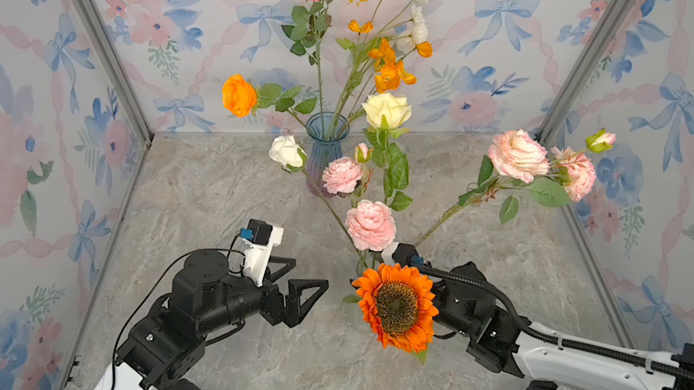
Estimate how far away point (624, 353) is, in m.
0.492
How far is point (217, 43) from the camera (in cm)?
104.0
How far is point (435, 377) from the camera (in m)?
0.820
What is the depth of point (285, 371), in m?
0.825
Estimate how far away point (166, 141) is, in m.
1.232
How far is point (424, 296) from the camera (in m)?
0.486
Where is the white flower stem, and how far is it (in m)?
(409, 22), 0.885 m
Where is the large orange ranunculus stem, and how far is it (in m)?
(240, 96), 0.719 m
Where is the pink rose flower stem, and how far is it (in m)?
(308, 21), 0.878 m
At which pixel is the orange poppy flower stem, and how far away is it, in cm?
(384, 72), 83.1 cm
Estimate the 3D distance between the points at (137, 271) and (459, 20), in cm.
96.4
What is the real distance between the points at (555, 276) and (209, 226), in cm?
82.9
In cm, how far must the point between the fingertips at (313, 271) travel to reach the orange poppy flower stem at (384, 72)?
41.9
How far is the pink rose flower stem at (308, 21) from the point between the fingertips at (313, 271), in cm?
52.3
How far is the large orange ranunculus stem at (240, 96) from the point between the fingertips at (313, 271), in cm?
32.3
